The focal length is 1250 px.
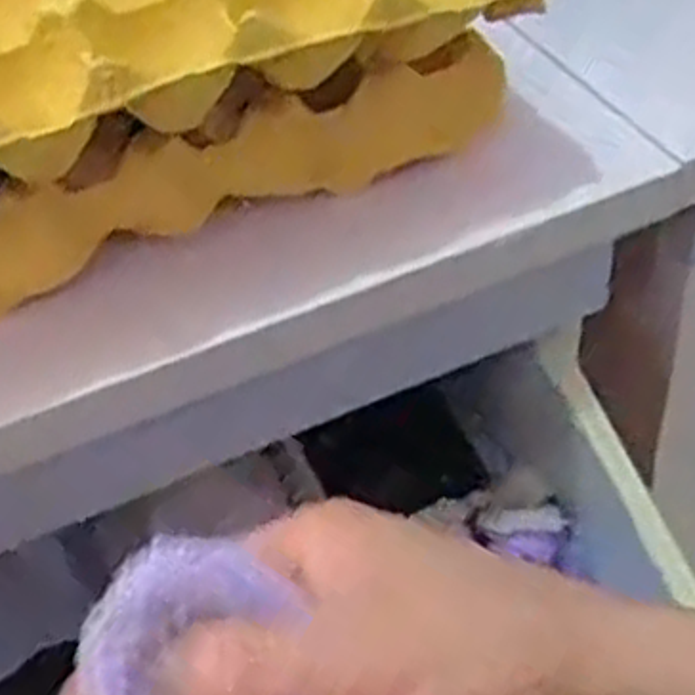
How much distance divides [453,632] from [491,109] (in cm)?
26.6

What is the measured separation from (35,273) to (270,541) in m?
0.17

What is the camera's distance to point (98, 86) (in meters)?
0.37

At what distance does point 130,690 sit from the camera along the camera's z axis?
0.891ft

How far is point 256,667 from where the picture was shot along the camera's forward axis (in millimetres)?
283

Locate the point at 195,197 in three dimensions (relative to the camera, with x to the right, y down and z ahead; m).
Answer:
(-0.058, -0.057, 0.472)

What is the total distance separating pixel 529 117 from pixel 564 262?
61 mm

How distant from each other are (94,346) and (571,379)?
21.7 cm

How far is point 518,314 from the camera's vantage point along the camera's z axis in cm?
52.5

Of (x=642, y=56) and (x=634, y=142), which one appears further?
(x=642, y=56)

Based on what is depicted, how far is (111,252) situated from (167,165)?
39 millimetres

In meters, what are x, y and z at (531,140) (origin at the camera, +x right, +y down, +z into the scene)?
(0.075, -0.085, 0.508)

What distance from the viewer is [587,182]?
507mm

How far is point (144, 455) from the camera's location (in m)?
0.48

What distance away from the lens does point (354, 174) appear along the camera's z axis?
49.4 centimetres

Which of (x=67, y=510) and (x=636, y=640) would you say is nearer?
(x=636, y=640)

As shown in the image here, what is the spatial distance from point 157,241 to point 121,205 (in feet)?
0.06

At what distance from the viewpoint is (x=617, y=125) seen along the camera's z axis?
51.9 cm

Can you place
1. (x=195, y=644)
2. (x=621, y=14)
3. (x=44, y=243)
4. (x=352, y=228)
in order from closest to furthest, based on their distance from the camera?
1. (x=195, y=644)
2. (x=44, y=243)
3. (x=352, y=228)
4. (x=621, y=14)

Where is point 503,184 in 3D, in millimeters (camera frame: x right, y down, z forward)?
(63, -67, 508)

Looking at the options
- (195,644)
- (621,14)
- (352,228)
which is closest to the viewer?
(195,644)

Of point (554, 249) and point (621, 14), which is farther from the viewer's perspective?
point (621, 14)

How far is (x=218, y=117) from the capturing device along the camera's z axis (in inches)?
18.15
